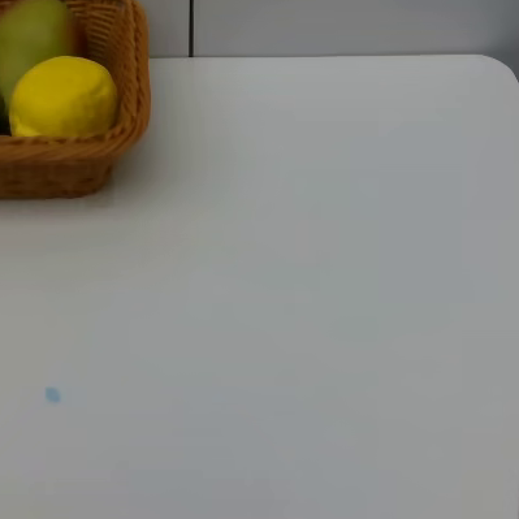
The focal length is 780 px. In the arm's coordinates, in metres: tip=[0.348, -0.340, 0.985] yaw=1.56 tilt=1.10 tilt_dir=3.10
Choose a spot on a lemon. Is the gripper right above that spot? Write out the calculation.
Lemon: at (65, 96)
Spot straight below the gripper: below the image
Gap right in the image ≈ -0.085 m
Gap up in the image ≈ 0.369 m
Image right, in the arm's axes = (cos(yaw), sin(yaw)) = (cos(1.56), sin(1.56)) = (0.011, 1.000)
Image up, in the arm's axes = (-sin(yaw), cos(yaw)) = (-1.000, 0.011)
Move = gap right × image right + gap up × image up = -0.085 × (0.011, 1.000) + 0.369 × (-1.000, 0.011) = (-0.370, -0.081) m
Goal = tip + move = (0.348, -0.340) + (-0.370, -0.081) = (-0.022, -0.421) m
Length of the move = √((-0.370)² + (-0.081)²) = 0.379 m
Lined up (within 0.02 m)? 0.379 ≥ 0.02, so no
